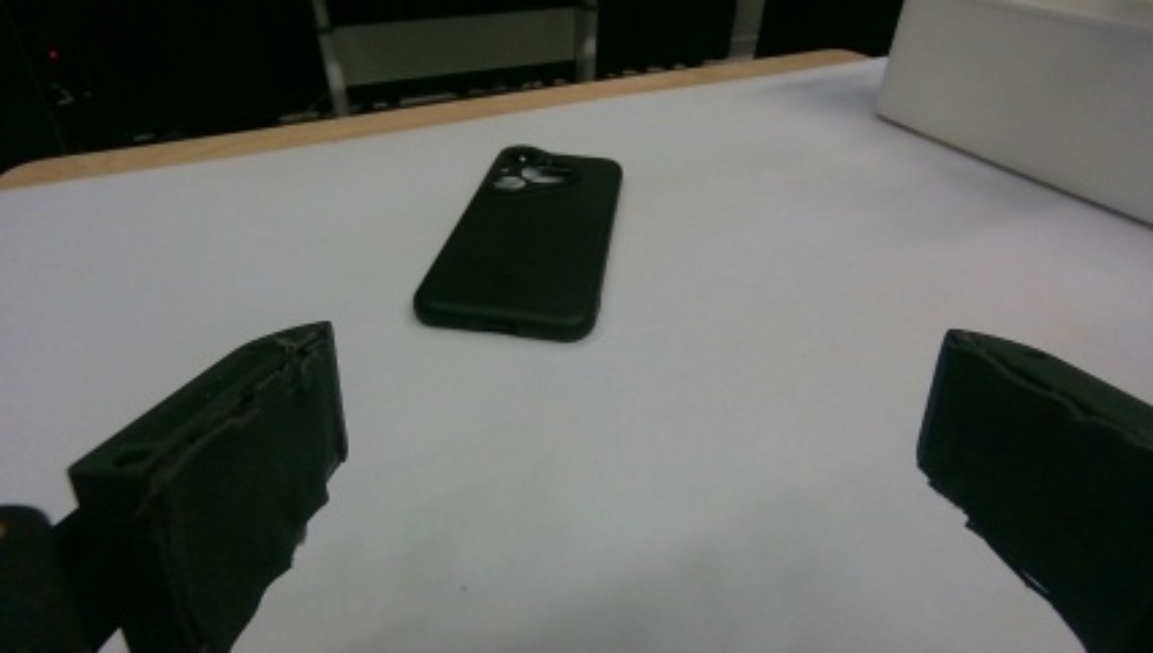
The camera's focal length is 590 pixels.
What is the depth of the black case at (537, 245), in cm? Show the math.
Real size ≈ 7.7 cm
Edge pixels: (452, 231), (608, 257)
Size in the image = √((608 − 452)² + (257 − 231)²) = 158 px
Distance from the camera = focal length × real size ÷ size in the image = 590 × 7.7 ÷ 158 = 28.8 cm
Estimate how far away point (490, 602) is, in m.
0.161
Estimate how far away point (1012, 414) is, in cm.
7.3
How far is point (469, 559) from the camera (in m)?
0.170
